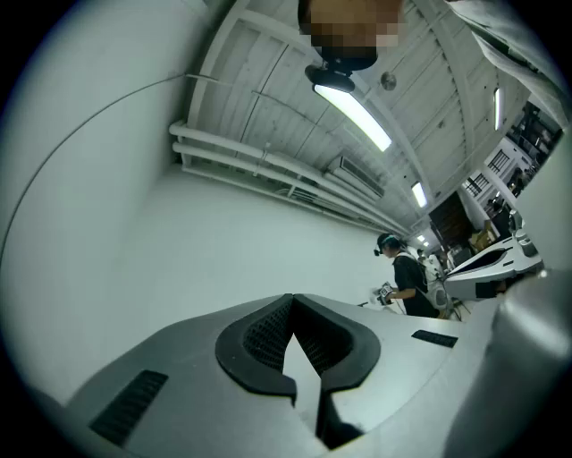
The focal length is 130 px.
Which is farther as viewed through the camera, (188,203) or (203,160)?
(203,160)

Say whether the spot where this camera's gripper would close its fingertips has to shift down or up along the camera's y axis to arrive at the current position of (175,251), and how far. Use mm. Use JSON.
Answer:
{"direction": "down", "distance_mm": 119}

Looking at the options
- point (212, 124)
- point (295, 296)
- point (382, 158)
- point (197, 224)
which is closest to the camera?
point (295, 296)

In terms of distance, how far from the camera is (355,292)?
4.879 ft

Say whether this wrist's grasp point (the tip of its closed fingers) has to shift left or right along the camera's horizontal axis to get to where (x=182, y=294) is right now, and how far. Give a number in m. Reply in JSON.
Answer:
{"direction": "left", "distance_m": 0.685}

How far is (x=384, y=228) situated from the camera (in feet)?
9.690

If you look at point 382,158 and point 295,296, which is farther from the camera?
point 382,158

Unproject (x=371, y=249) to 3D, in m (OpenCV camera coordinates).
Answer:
(1.630, 0.409, 2.375)

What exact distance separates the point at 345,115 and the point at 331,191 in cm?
98.5

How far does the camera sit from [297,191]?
1.759m

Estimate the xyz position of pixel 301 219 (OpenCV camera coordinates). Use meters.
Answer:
(0.185, -0.114, 1.769)

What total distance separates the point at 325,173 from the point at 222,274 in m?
1.578

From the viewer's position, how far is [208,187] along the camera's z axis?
1.296 m

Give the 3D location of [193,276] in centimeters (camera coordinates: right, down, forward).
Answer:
(-64.9, 33.6, 79.3)

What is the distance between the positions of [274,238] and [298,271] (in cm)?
40.8

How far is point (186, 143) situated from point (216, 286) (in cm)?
141.9

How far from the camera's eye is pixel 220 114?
108.9 cm

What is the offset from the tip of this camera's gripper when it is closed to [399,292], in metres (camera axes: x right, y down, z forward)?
(0.808, 0.412, 0.652)

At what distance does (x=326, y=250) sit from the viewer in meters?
1.657

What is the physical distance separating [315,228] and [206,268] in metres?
1.372

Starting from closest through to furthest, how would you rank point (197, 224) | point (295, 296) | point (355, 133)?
point (295, 296), point (197, 224), point (355, 133)

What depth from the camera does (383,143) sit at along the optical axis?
1210mm

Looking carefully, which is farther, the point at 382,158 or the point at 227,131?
the point at 382,158

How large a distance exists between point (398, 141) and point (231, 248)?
254.1 centimetres

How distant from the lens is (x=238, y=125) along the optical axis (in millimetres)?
1233

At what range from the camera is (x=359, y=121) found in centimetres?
103.2

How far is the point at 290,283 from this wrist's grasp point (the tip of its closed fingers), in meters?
1.132
